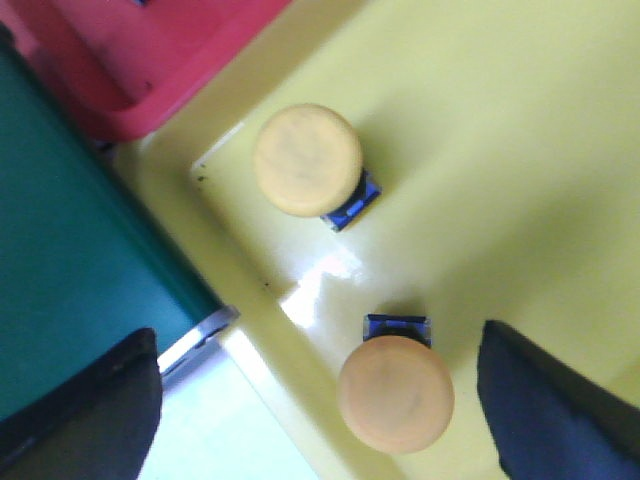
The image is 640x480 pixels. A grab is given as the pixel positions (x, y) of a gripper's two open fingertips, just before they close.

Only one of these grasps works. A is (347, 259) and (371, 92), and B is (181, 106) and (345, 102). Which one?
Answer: A

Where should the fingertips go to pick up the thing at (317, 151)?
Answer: [[275, 231], [365, 107]]

